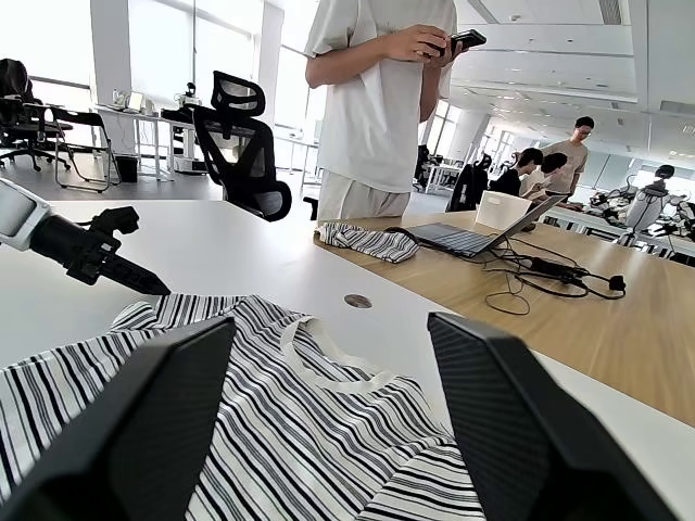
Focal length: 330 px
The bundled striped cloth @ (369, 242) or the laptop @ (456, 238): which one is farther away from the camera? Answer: The laptop
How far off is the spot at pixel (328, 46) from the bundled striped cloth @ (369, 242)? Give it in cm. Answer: 54.9 centimeters
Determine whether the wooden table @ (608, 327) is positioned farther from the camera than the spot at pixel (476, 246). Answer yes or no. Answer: No
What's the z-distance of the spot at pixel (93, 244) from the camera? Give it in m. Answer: 0.365 meters
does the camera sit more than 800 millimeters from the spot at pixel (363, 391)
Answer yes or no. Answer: No
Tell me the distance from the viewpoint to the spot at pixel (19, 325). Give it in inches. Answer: 12.9 inches
